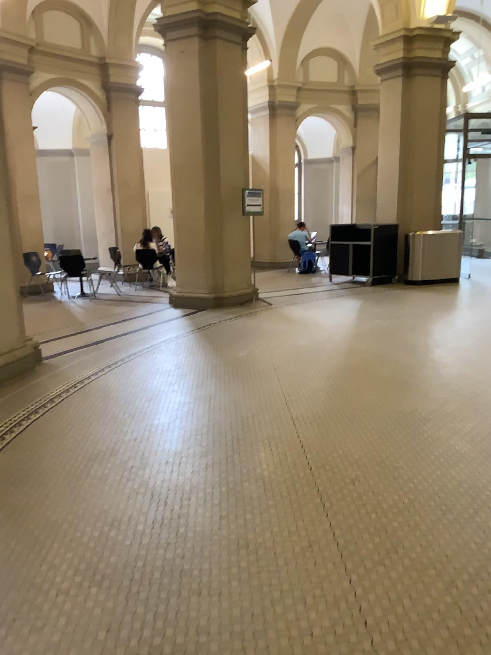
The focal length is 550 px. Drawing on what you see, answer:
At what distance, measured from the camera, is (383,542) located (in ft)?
7.88

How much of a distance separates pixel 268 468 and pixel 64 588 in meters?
1.30

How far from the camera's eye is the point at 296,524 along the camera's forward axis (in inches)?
100

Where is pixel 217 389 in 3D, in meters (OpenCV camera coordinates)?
(-0.24, 0.53, 4.56)

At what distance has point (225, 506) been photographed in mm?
2717

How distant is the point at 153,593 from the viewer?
211cm

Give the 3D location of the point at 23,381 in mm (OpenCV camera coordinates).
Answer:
(-1989, 495, 4863)

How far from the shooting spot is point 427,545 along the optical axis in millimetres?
2381

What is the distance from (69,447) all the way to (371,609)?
216cm

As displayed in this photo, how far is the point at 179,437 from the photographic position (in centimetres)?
359

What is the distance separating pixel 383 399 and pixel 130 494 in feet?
7.12

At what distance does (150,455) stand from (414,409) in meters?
1.94

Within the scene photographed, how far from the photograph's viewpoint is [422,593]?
6.81 feet

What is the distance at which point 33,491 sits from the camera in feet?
9.58

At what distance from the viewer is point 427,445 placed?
338cm

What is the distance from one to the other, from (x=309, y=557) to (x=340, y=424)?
59.0 inches

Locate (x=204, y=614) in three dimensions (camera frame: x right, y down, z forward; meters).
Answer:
(-0.15, 1.06, 2.00)
